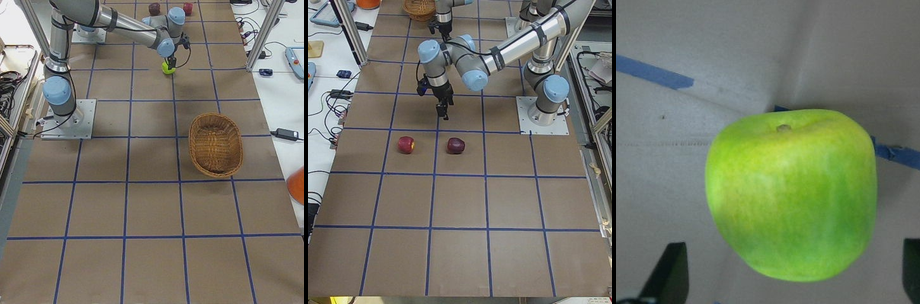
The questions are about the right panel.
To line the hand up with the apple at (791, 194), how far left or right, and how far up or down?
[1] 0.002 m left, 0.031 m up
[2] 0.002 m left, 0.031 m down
[1]
